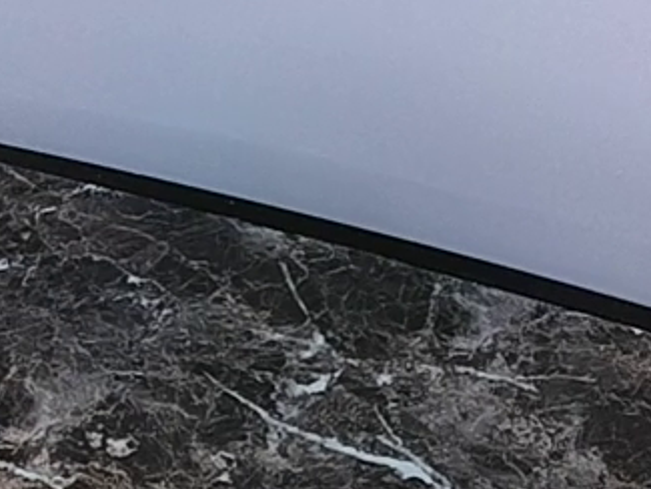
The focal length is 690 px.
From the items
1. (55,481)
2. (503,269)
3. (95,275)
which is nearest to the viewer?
(55,481)

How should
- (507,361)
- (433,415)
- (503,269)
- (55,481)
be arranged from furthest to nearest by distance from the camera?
(503,269) > (507,361) > (433,415) > (55,481)

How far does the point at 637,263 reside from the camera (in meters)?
0.407

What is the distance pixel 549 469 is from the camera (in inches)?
13.00

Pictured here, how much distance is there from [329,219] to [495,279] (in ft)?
0.386

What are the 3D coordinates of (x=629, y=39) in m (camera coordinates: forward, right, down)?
(0.313, 0.152, -0.105)

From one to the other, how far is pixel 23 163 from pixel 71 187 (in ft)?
0.208

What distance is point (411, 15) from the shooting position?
1.129 ft

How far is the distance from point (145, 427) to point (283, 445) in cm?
7.2

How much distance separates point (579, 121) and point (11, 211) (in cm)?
36.7

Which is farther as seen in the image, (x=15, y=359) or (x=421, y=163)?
(x=421, y=163)

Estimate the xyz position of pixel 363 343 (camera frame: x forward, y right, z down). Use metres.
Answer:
(0.380, 0.021, 0.055)

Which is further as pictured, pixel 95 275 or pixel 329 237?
pixel 329 237

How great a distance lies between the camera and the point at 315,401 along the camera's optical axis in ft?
1.161

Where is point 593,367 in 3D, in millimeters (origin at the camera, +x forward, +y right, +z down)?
(375, 157, 70)

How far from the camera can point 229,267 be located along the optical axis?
41.3cm

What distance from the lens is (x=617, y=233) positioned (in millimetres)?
397

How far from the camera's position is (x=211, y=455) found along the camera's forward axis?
32.9 centimetres

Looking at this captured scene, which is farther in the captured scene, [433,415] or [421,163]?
[421,163]

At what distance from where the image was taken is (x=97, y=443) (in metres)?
0.329

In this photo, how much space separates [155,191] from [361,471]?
250 mm

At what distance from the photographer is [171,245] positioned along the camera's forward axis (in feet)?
1.390

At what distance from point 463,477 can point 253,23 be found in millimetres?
272
